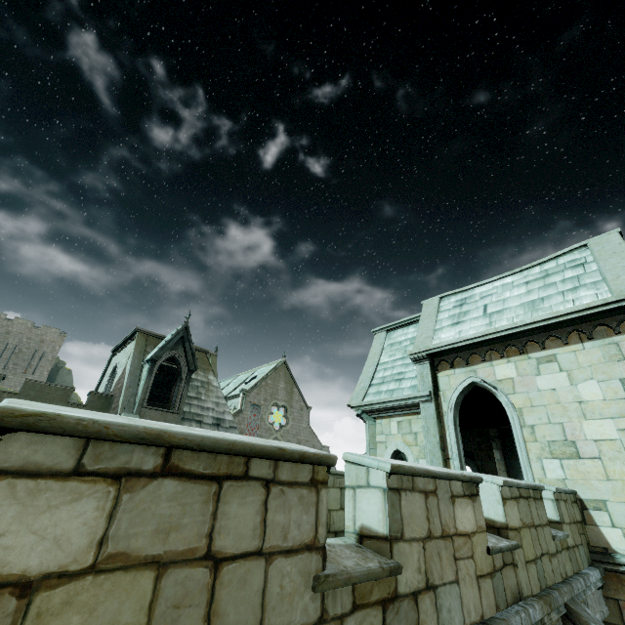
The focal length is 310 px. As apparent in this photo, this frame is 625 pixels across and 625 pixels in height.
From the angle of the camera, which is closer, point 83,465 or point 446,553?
point 83,465

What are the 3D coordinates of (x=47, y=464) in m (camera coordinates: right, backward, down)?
(-1.24, -1.46, 0.71)

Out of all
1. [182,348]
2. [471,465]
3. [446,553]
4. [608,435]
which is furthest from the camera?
[182,348]

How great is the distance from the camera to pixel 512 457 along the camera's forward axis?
14453 millimetres

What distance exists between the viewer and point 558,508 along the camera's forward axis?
21.4 feet

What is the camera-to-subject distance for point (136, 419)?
2125mm

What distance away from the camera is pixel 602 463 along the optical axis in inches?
299

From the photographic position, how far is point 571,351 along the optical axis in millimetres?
8859

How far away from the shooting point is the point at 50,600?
1.34 m

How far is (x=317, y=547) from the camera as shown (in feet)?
7.64

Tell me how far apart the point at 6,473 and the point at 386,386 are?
12675 millimetres

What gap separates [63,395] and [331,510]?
18.9 m

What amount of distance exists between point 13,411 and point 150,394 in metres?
30.7

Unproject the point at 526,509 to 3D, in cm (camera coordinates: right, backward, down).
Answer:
(363, -530, 334)

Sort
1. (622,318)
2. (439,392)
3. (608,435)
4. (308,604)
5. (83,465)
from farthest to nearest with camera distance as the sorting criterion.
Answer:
1. (439,392)
2. (622,318)
3. (608,435)
4. (308,604)
5. (83,465)

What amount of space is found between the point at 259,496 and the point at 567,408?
9.73 meters

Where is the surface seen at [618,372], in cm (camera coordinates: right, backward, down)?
(783, -800, 154)

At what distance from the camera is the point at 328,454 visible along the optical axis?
8.58ft

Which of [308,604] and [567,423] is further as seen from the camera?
[567,423]

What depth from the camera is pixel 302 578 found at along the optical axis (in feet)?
7.06

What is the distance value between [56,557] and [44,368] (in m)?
58.5

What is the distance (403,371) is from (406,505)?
10372mm
